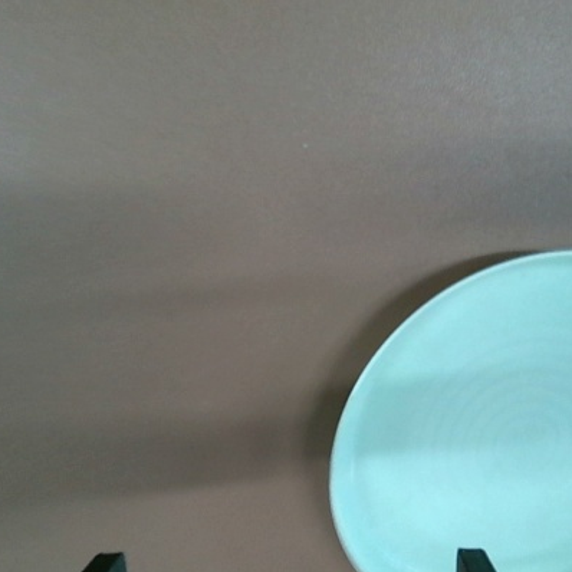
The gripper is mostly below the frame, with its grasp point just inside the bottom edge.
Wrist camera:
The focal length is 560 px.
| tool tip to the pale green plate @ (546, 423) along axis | 0.093 m. |
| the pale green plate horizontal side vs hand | Right. |
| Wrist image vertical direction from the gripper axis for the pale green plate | Up. |
